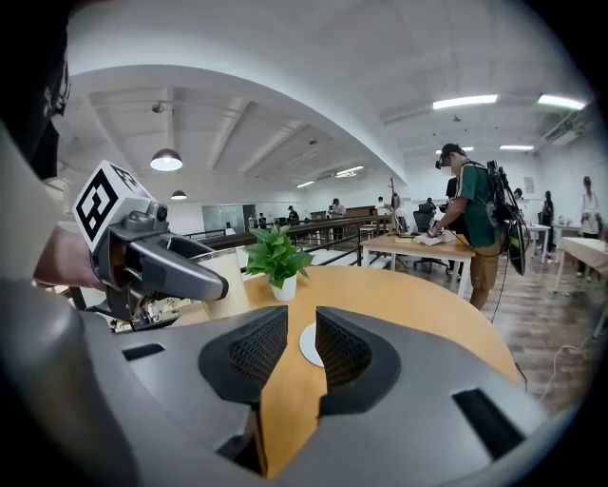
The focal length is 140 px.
If I drew a straight line from point (232, 192) to the white pot located at (286, 289), how long would it be? Answer in metres.
6.77 m

How far is point (259, 146) from me, looking through this camera? Answer in metres.
4.24 m

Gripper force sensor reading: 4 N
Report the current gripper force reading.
The gripper force reading is 4 N.

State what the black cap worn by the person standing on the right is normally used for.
Shading the head and eyes

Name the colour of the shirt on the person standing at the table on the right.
The shirt is green.

Any idea how far point (234, 153) is from point (372, 184)? Answer in metres.
5.59 m

distance from camera to the white pot located at (286, 289)? Answer in metres.
0.50 m

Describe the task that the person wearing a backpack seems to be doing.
Handling items on a table

